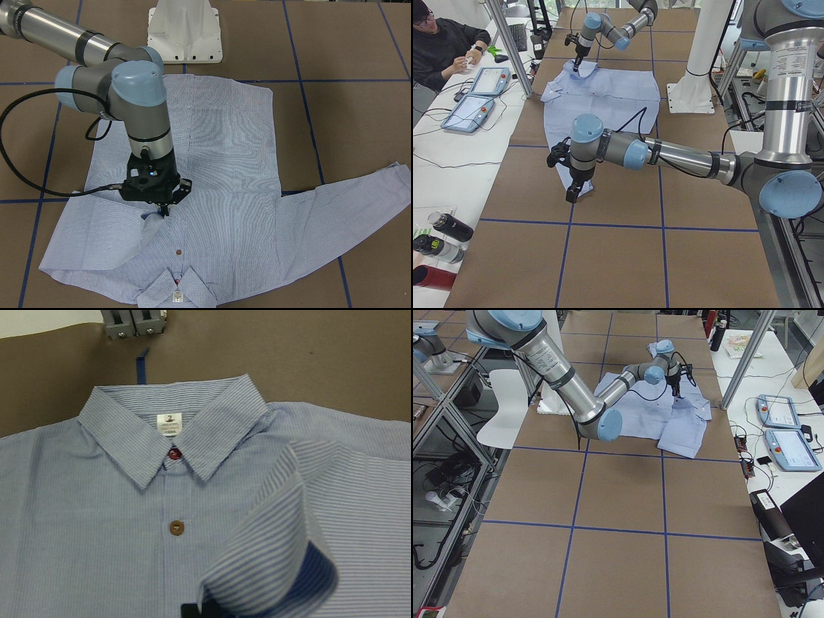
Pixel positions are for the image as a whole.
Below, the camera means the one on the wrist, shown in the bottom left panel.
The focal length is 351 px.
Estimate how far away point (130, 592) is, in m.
0.294
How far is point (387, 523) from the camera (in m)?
0.296
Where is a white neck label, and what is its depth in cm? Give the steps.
Location: (169, 423)
Opposite edges: (156, 425), (182, 425)
Span in pixels = 182 − 156 = 26 px
Actual span ≈ 2.6 cm
Depth = focal length × actual span ÷ span in pixels = 351 × 2.6 ÷ 26 = 35.1 cm
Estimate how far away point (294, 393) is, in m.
0.356
